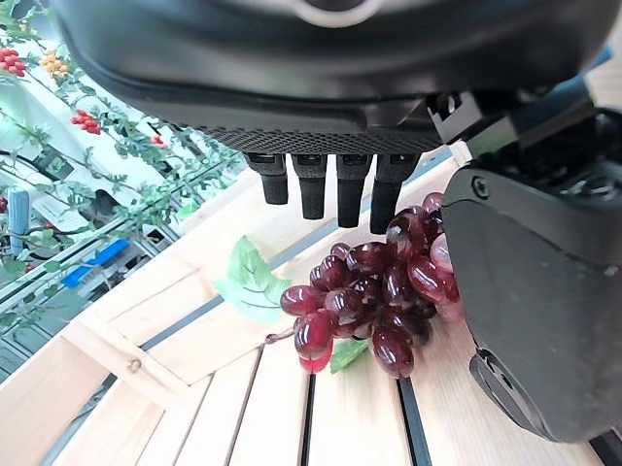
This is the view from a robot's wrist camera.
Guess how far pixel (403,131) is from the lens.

Around 7.1 cm.

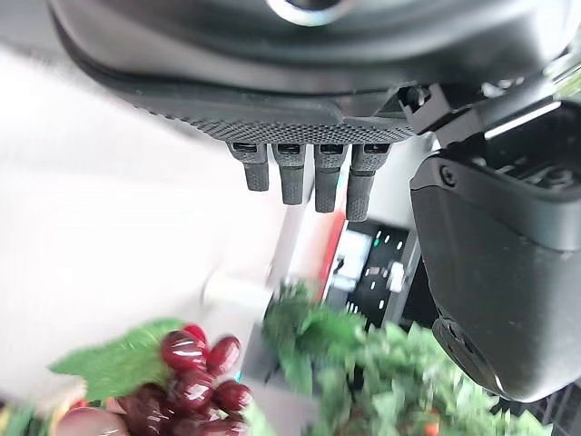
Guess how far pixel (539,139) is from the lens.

Around 5.9 cm.

